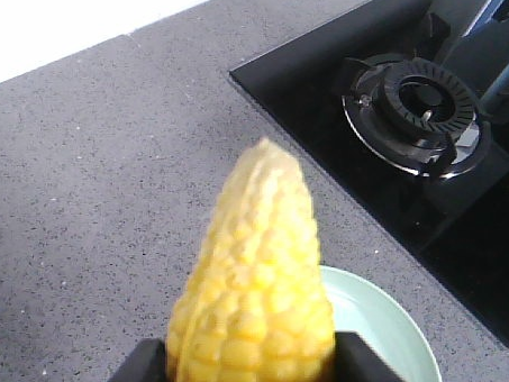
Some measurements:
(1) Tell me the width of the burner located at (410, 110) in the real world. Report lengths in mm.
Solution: 167 mm.
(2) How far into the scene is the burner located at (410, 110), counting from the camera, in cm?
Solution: 60.1 cm.
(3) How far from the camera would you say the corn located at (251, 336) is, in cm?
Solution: 10.0 cm.
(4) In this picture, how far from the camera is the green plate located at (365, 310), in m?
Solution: 0.481 m.
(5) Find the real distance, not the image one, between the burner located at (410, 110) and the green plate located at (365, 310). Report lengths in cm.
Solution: 24.3 cm.
